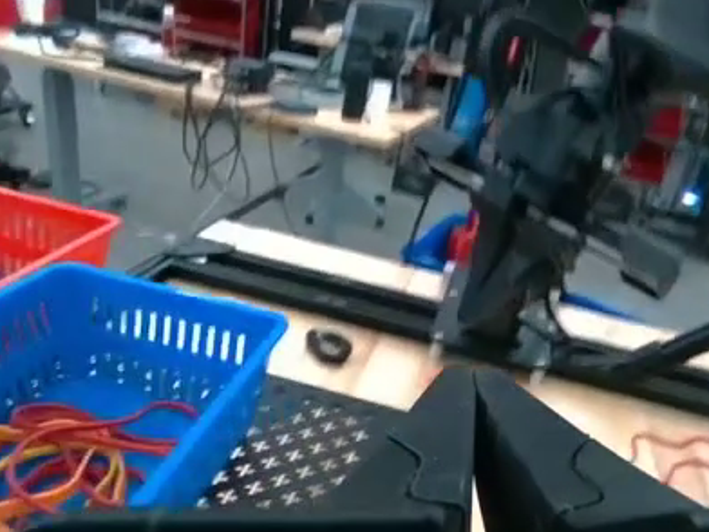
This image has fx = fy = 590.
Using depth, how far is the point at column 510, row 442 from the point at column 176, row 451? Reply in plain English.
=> Just about 0.134 metres.
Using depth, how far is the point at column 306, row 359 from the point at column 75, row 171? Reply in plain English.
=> Just about 2.491 metres.
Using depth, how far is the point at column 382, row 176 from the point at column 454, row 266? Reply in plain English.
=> Just about 2.866 metres.
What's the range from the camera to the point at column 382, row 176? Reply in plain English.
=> Maybe 3.583 metres.
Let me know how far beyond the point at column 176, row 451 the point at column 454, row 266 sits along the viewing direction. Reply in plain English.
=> Estimated 0.589 metres.
